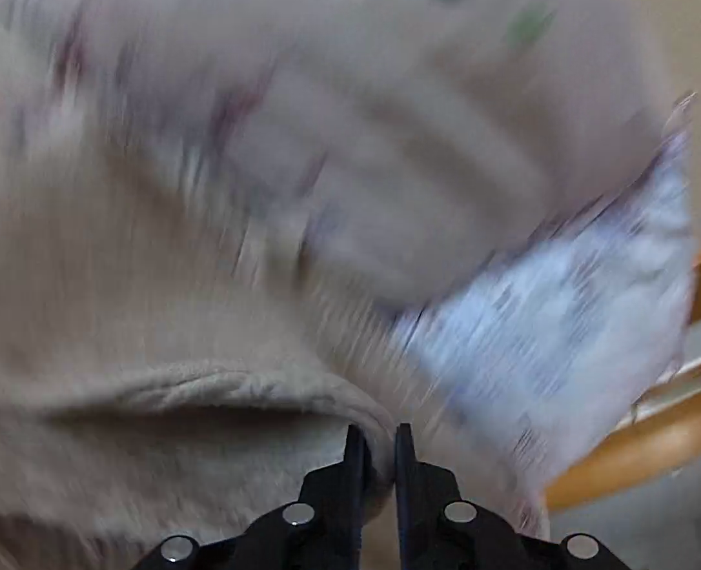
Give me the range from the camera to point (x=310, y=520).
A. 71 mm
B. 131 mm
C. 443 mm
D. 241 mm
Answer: A
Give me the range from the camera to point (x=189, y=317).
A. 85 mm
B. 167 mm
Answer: B
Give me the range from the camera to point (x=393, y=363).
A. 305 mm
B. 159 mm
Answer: A
